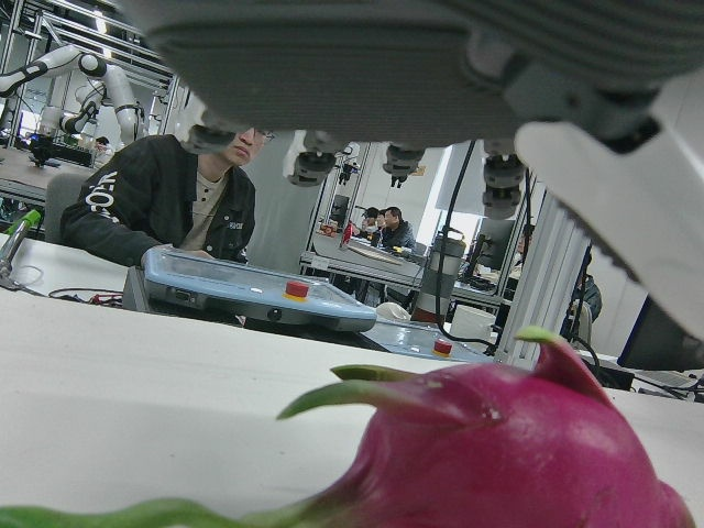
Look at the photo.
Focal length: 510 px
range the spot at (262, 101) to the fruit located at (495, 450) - 12.1 cm
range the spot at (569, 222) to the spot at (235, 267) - 48.2 cm
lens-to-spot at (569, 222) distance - 60.3 cm
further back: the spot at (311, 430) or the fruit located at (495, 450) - the spot at (311, 430)
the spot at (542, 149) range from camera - 8.2 cm
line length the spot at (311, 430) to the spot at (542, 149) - 28.0 cm
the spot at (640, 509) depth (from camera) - 15.2 cm
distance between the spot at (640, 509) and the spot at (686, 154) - 12.7 cm
